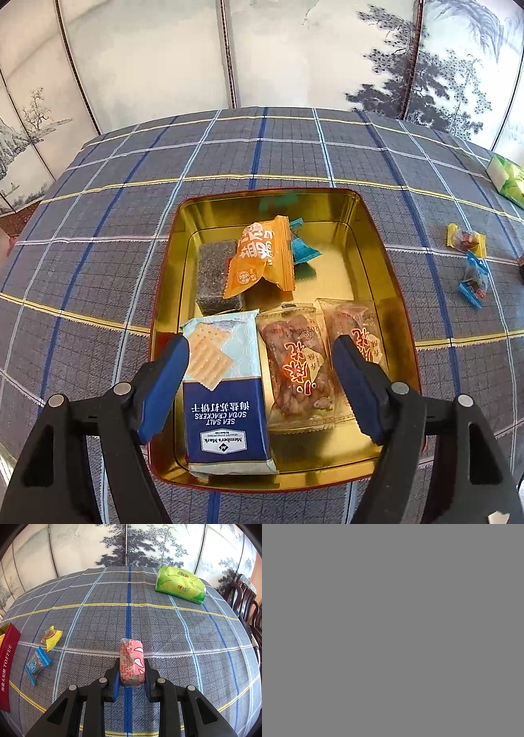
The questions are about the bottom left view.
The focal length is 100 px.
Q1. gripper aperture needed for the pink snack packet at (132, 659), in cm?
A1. 2.5 cm.

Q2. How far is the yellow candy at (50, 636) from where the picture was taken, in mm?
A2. 124 mm.

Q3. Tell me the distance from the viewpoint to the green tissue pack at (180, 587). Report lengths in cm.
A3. 20.0 cm.

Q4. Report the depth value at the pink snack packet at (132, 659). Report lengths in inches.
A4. 3.9 in.

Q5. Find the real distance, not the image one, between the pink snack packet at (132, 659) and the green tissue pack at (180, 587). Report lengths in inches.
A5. 8.1 in.

